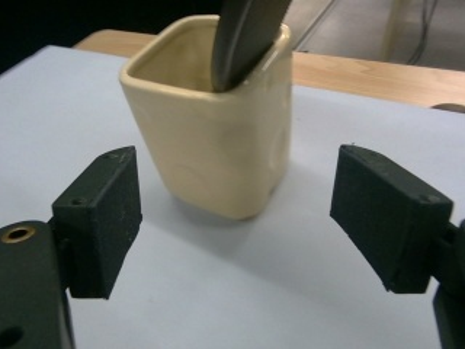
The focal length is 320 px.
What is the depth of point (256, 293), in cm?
19.6
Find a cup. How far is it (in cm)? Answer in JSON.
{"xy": [215, 137], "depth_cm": 16.2}
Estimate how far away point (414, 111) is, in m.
0.28
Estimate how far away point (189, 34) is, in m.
0.21
